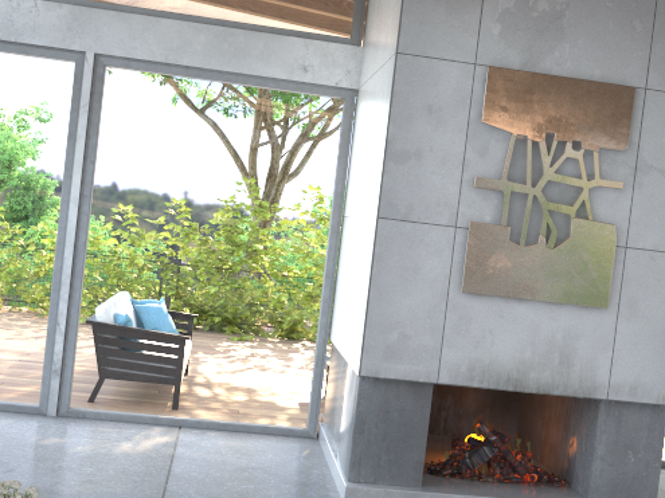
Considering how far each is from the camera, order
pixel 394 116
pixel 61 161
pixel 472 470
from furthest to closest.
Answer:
pixel 61 161
pixel 472 470
pixel 394 116

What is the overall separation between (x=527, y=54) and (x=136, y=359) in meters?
3.84

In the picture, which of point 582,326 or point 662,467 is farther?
point 662,467

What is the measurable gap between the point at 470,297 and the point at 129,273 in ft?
9.99

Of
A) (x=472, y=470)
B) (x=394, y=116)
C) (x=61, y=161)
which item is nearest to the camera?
(x=394, y=116)

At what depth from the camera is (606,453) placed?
7.30 m

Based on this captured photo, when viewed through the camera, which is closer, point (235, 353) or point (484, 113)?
point (484, 113)

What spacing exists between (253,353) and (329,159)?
159 centimetres

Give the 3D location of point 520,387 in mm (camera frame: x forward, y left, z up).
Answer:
(7108, -1135, -836)

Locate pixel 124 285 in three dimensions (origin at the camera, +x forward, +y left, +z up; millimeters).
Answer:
(9030, 1539, -273)

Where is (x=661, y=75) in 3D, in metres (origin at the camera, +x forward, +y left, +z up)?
(7.12, -2.00, 1.05)

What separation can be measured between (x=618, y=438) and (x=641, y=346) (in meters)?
0.61

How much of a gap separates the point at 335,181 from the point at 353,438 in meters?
2.56

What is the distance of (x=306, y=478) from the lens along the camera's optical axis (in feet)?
25.1

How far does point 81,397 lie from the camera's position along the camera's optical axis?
9025 mm

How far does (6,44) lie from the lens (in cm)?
887

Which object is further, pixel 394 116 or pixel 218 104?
pixel 218 104

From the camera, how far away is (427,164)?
23.0 feet

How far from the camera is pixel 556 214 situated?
7.07 m

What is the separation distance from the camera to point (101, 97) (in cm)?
894

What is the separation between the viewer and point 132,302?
9042mm

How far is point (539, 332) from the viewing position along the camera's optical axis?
7108 millimetres

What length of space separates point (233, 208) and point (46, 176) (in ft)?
4.48
